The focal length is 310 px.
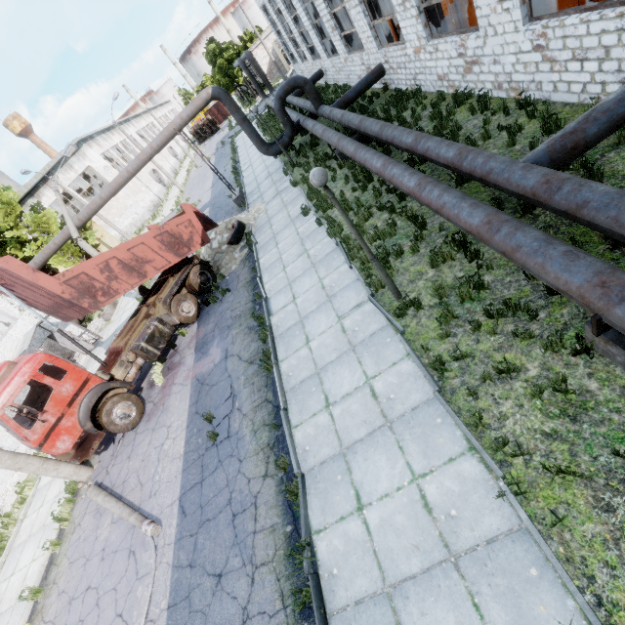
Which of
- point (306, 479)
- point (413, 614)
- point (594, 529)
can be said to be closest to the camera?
point (594, 529)

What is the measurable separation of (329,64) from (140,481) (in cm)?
2658

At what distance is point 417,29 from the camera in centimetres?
1109

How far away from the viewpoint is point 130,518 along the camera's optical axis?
765 cm

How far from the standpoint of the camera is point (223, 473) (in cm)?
716

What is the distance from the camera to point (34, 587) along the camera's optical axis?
325 inches

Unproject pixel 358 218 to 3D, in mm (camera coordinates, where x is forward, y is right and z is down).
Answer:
(9641, 1431, -2907)

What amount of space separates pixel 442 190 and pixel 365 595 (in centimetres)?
701

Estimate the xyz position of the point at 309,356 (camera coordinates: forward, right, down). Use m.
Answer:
(7.77, -0.09, 1.11)

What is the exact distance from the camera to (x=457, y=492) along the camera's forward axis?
14.4 feet

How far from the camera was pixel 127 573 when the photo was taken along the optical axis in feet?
23.2

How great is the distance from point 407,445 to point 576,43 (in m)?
9.08

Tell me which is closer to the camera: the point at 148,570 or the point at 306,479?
the point at 306,479

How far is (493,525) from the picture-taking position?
3.96 m

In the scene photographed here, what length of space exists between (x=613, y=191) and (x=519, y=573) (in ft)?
16.4

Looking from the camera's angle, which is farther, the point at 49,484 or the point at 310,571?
the point at 49,484

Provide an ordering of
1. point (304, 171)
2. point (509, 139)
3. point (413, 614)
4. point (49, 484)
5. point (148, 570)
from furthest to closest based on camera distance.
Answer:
point (304, 171) > point (49, 484) > point (509, 139) > point (148, 570) > point (413, 614)

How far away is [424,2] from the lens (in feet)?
33.8

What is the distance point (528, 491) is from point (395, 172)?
7222mm

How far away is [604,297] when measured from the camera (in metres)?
3.62

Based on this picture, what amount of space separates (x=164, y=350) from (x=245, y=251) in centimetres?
551

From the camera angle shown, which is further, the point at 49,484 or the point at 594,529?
the point at 49,484

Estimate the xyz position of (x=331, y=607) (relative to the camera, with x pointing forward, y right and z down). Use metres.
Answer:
(4.45, 0.27, 4.21)
